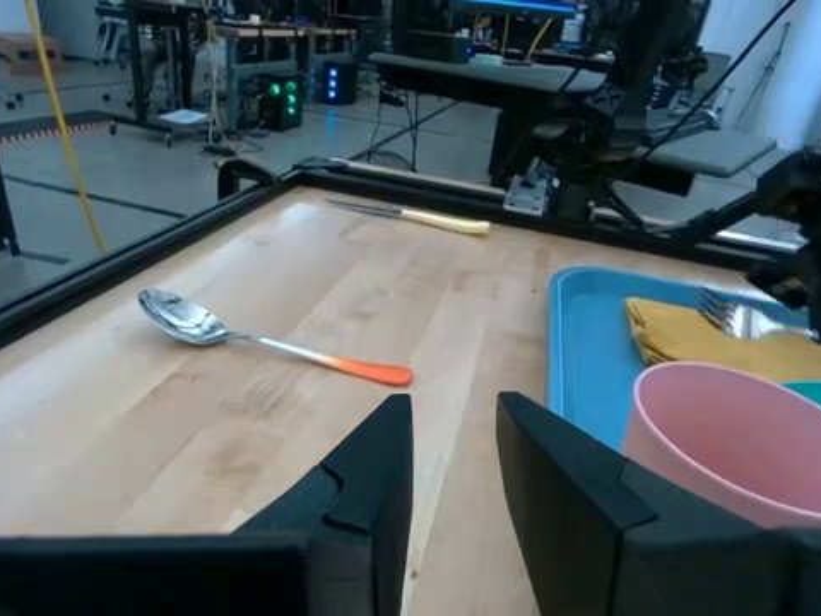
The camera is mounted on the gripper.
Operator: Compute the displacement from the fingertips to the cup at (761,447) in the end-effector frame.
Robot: 13.2 centimeters to the right, 6.8 centimeters down, 8.8 centimeters forward
